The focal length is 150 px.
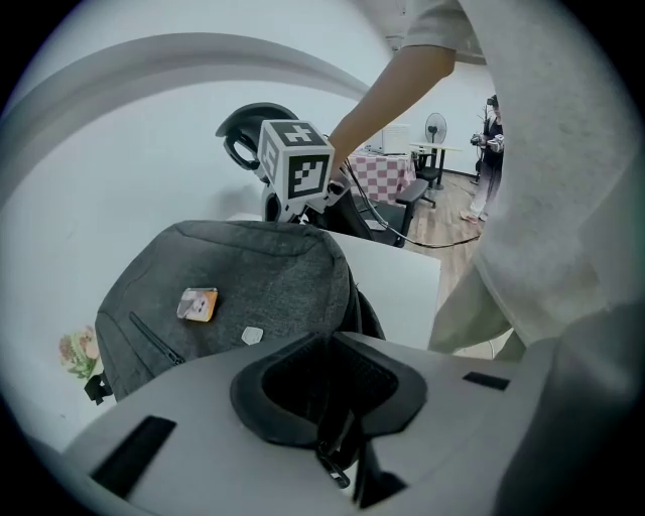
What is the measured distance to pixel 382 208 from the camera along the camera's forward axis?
95.0cm

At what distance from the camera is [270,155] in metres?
0.15

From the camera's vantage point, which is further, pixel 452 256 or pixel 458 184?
pixel 458 184

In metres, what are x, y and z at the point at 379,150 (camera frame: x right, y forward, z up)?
(0.511, 1.178, 0.979)

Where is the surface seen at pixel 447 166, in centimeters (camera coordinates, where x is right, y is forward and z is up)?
(259.4, 236.3, 189.6)

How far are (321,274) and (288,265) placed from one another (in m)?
0.04

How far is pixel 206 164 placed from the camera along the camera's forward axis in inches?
18.84

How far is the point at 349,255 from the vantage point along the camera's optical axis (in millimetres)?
242

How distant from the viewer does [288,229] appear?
0.679ft

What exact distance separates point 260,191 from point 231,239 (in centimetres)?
65.2

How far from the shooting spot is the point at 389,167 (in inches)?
41.32

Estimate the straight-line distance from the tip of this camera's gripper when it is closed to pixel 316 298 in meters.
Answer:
0.04

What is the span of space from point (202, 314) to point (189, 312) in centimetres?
2.3

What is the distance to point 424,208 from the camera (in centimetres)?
165.3

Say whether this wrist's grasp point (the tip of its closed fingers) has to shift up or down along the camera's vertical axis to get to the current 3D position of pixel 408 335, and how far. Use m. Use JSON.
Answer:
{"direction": "down", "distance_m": 0.029}

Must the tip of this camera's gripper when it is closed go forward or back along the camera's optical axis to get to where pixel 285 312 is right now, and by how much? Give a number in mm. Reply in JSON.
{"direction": "forward", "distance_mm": 31}

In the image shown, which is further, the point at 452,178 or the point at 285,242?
the point at 452,178

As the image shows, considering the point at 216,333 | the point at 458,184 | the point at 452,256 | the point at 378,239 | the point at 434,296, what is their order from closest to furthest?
the point at 216,333 < the point at 434,296 < the point at 378,239 < the point at 452,256 < the point at 458,184

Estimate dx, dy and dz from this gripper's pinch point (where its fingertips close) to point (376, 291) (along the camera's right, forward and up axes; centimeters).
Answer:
(5.9, 7.5, 1.0)

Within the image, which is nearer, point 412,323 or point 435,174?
point 412,323

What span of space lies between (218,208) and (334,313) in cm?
71.8

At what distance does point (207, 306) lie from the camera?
0.15m

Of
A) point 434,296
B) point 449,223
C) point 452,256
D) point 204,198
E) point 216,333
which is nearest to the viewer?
point 216,333

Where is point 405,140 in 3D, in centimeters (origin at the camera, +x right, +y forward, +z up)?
(76.6, 111.1, 109.4)

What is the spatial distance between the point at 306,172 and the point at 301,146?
2.8 centimetres

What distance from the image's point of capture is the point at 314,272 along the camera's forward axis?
0.16m

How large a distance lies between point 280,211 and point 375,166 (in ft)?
3.96
